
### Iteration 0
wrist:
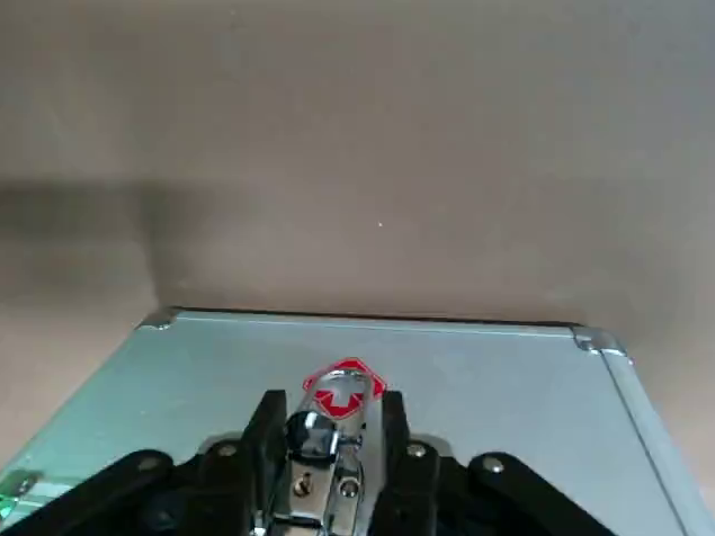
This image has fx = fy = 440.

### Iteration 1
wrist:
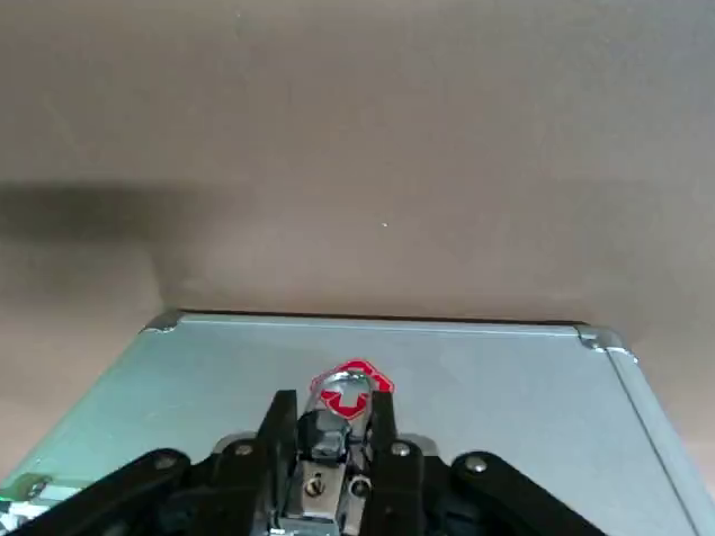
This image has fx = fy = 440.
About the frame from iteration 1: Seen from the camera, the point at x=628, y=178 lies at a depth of 17.6 cm.
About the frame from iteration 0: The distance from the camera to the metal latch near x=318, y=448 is 13.1 cm.
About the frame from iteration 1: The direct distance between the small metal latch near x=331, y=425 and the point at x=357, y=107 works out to 12.4 cm.
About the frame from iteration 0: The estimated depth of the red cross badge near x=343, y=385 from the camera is 16.7 cm.
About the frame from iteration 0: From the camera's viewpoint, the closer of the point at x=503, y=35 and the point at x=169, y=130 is the point at x=503, y=35.
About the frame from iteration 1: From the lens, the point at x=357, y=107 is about 18.1 cm away.
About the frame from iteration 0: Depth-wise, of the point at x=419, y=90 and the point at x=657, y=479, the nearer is the point at x=657, y=479.
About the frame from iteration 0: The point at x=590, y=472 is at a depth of 13.8 cm.
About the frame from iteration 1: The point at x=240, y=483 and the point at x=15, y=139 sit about 22.0 cm from each other.
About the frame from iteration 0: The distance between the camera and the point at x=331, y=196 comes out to 20.1 cm.
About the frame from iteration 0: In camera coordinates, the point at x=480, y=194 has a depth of 18.9 cm.
